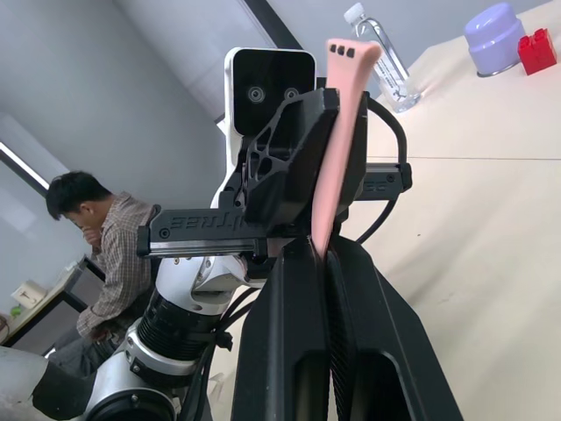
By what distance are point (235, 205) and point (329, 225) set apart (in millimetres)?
70

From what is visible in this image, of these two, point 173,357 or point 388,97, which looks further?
point 388,97

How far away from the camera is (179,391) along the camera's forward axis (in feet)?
0.870

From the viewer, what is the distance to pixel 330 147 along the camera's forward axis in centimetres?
7.7

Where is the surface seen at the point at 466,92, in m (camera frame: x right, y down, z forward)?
(0.278, -0.181, 0.511)

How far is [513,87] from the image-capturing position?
17.14 inches

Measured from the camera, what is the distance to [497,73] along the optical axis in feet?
1.603

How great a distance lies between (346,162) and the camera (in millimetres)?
77

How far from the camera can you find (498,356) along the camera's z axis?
8.41 inches

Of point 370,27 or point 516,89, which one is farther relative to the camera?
point 370,27

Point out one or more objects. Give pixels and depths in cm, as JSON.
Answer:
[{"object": "strap", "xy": [341, 132], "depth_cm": 7.3}]

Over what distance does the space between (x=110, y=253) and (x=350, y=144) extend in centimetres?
126.7

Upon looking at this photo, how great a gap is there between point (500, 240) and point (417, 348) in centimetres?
26.3

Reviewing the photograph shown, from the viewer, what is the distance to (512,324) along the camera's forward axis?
0.223 m

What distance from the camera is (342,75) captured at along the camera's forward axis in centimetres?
7.2

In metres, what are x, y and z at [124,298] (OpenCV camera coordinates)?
(-0.531, 0.288, 1.151)

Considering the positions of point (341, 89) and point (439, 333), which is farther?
point (439, 333)

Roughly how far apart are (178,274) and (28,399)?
144 millimetres
